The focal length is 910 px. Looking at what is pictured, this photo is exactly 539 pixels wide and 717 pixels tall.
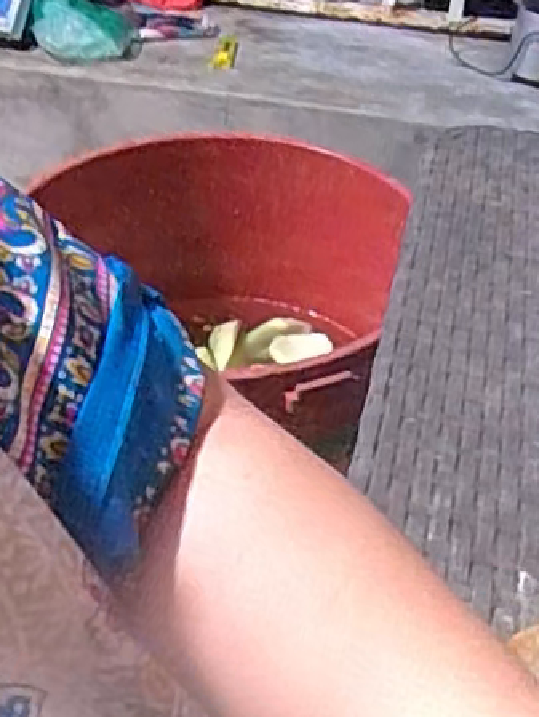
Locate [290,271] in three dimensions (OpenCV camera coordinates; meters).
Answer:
(0.028, -0.114, 1.181)

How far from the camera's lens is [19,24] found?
145.7 cm

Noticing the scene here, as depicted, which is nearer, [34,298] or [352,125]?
[34,298]

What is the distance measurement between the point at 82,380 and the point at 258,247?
923 mm

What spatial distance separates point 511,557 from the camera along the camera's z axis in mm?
396

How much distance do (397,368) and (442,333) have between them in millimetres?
42

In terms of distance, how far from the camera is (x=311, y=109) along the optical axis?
54.34 inches

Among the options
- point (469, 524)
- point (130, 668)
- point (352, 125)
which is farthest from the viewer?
point (352, 125)

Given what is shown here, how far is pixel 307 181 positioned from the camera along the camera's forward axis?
1084mm

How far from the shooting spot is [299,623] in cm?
25.6

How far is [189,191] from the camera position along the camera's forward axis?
1.173 meters

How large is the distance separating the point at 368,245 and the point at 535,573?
2.407 ft

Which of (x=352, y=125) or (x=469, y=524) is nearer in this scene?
(x=469, y=524)

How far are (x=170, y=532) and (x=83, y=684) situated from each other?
5.4 centimetres

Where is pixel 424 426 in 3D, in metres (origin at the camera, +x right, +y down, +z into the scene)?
(0.078, 0.033, 0.458)

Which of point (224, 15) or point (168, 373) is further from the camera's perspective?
point (224, 15)

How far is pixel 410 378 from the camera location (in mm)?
484

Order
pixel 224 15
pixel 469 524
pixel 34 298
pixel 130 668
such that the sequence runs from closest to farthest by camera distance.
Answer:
pixel 130 668
pixel 34 298
pixel 469 524
pixel 224 15

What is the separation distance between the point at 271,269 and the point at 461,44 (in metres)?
0.708

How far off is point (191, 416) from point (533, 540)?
0.190 m

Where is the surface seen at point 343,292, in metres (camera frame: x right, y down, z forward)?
(0.095, -0.086, 1.159)

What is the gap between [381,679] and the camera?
0.790ft

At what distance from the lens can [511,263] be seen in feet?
1.860
